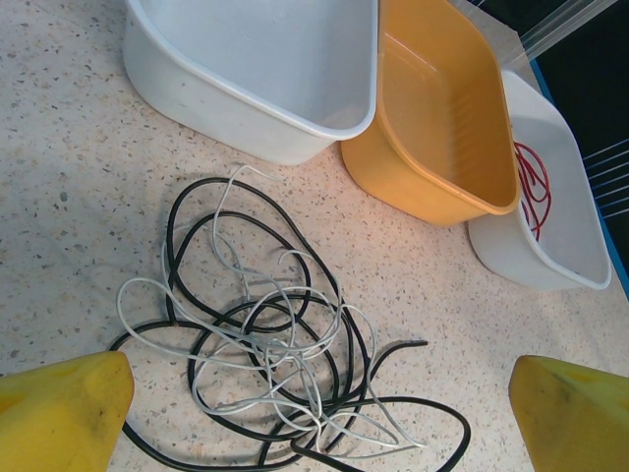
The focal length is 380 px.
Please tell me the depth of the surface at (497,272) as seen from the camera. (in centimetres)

38.3 cm

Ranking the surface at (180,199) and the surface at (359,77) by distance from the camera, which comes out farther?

the surface at (359,77)

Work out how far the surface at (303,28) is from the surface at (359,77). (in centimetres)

10.8 cm

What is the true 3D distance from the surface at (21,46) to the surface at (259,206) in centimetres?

15.9 cm

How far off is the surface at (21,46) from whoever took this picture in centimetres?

20.9 cm

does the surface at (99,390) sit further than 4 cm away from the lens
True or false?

true

